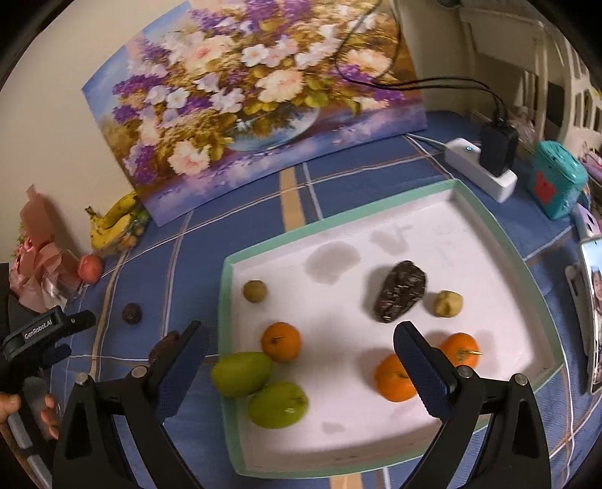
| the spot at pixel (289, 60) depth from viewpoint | 0.26m. |
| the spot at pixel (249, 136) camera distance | 0.34m. |
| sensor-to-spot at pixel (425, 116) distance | 0.32m. |
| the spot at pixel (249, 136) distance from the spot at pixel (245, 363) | 0.34m. |
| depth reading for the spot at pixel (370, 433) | 0.14m. |
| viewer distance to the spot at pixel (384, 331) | 0.18m. |
